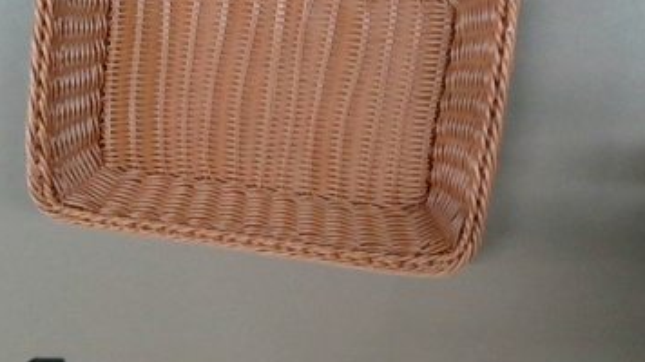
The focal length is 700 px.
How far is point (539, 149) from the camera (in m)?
0.57
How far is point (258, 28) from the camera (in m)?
0.56
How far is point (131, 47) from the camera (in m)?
0.57
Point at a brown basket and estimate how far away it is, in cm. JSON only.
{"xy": [270, 84], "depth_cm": 56.7}
